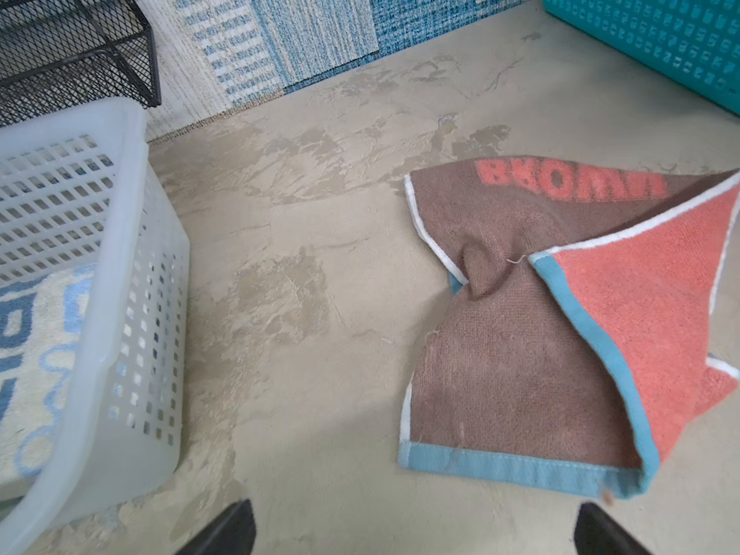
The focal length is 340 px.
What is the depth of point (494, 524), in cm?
18.4
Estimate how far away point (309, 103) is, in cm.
38.7
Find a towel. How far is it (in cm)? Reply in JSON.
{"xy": [566, 374], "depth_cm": 19.8}
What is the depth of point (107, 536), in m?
0.20
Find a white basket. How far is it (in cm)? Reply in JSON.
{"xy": [56, 199], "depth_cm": 26.4}
